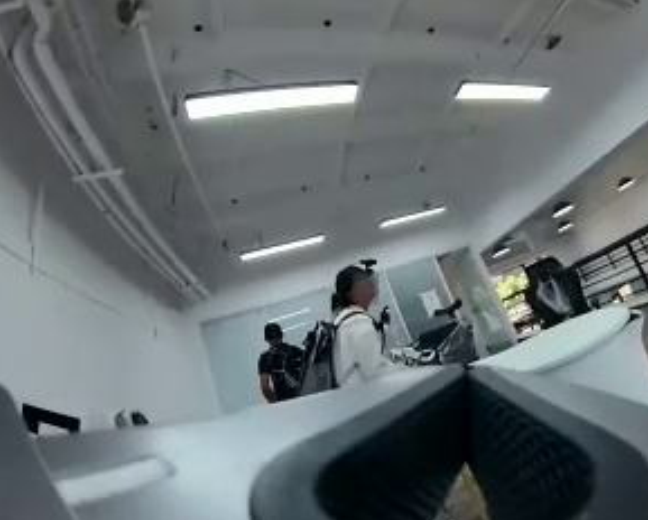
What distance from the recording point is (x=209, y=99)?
83.13 inches

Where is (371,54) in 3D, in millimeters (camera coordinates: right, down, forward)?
(317, -1880, 2823)

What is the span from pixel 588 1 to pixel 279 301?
599.4 cm

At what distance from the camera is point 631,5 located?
1.94 metres

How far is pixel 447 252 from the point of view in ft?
18.11

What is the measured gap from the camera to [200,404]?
524.6 cm

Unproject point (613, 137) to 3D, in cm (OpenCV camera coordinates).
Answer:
(333.0, -141.6, 282.1)

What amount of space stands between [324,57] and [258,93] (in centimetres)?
105.4

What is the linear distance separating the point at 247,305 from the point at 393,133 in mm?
3670

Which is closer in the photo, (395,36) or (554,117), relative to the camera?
(395,36)

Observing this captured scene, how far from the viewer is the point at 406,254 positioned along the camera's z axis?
5717 millimetres

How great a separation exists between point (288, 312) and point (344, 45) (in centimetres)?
421.9

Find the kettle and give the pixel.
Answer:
(586, 339)

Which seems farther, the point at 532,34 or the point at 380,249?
the point at 380,249

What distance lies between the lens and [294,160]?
14.008 feet

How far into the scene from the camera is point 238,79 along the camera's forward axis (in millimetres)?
2861

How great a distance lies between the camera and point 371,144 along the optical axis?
429.1 centimetres

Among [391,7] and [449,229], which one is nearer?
[391,7]
